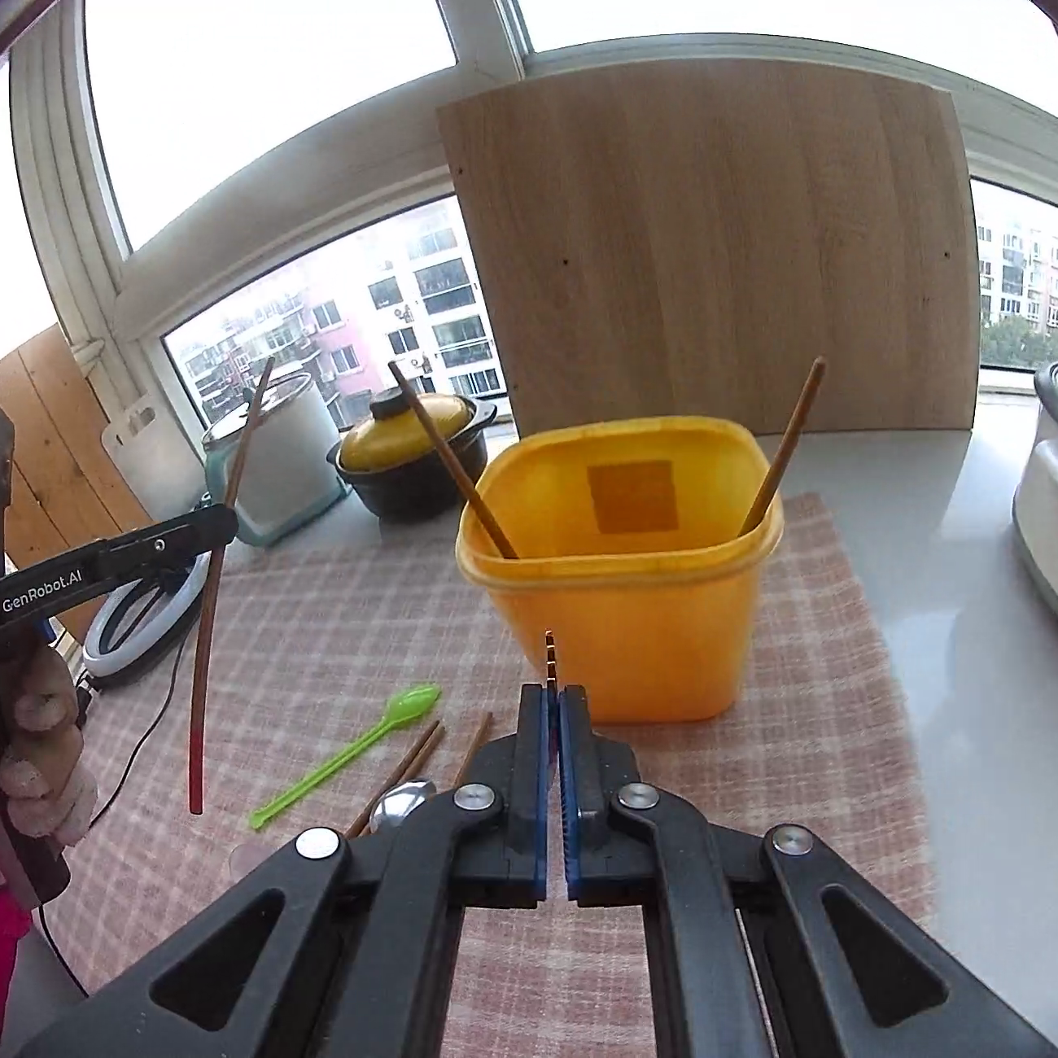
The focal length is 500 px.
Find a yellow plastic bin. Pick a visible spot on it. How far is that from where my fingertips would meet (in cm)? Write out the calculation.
Where the fingertips would meet: pixel (546, 704), depth ≈ 12.9 cm
Yellow plastic bin: pixel (622, 519), depth ≈ 30.4 cm
Ahead = object depth − fingertip depth = 30.4 − 12.9 = 17.5 cm
Right of the fingertips ≈ 4.8 cm
Down from the fingertips ≈ -6.5 cm
Total distance = √(ahead² + right² + down²) = √(17.5² + 4.8² + (-6.5)²) = 19.3 cm
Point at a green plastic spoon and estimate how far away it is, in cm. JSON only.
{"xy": [409, 703], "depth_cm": 33.3}
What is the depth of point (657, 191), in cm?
36.2
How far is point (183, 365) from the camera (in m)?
0.653
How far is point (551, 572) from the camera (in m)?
0.193
